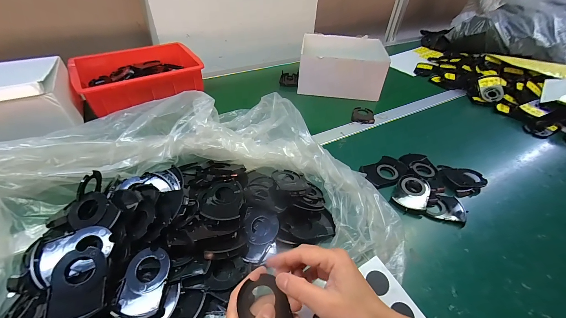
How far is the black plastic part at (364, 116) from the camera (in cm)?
66.4
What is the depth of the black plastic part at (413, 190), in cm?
45.6
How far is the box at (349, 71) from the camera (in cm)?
74.0
